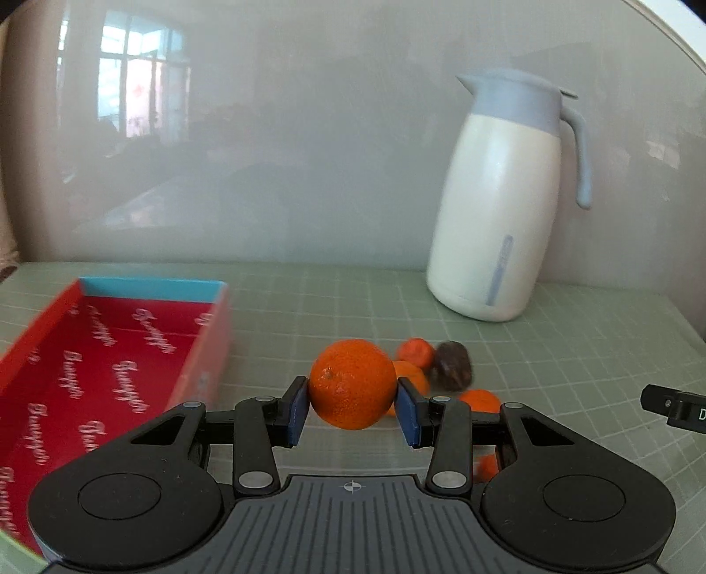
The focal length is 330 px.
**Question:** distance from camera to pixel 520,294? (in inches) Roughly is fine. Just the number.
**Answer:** 13

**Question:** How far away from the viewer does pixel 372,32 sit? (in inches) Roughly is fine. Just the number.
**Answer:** 11

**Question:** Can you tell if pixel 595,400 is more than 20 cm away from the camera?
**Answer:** Yes.

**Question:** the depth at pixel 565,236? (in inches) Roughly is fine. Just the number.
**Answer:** 17

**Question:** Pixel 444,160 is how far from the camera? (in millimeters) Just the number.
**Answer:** 374

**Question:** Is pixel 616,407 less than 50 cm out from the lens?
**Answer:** Yes.

